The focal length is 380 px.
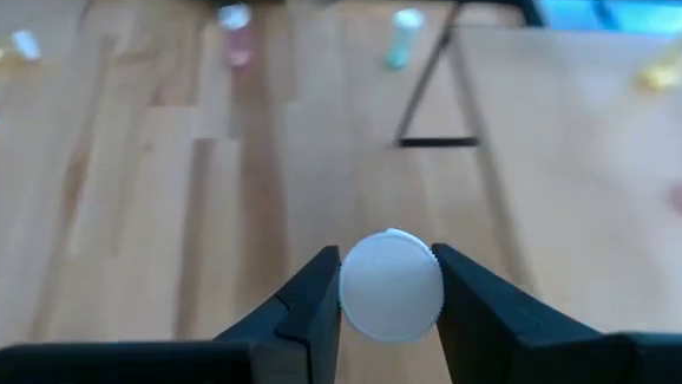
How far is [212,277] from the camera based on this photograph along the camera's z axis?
1.024 feet

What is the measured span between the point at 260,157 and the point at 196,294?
0.445 feet

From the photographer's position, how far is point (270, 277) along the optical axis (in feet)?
1.04

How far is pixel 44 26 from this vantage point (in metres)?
0.41

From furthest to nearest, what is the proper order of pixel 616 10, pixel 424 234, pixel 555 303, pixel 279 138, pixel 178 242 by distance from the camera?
pixel 616 10, pixel 279 138, pixel 424 234, pixel 178 242, pixel 555 303

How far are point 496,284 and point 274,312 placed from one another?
4.5 centimetres

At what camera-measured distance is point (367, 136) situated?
39.3cm

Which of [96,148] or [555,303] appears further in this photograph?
[96,148]

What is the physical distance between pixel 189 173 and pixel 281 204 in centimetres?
9.0

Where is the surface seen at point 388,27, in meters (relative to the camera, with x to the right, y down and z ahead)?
(0.059, -0.203, 0.471)

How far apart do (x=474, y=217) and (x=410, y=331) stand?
0.974 ft

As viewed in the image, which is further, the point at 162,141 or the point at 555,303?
the point at 162,141

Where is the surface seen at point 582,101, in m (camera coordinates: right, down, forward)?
(0.159, -0.060, 0.244)

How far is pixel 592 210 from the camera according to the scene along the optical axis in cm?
20.7

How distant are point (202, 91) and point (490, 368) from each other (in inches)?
15.49

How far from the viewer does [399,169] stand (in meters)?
0.38

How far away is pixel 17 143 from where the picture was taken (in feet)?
1.14

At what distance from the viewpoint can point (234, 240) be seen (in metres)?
0.33

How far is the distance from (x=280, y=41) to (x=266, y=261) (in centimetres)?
25.8

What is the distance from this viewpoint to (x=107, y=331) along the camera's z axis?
286 millimetres

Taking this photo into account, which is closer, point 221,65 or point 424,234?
point 424,234

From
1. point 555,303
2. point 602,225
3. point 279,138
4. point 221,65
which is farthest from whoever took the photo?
point 221,65

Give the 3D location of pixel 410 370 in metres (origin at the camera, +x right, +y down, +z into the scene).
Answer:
(0.054, 0.140, 0.296)
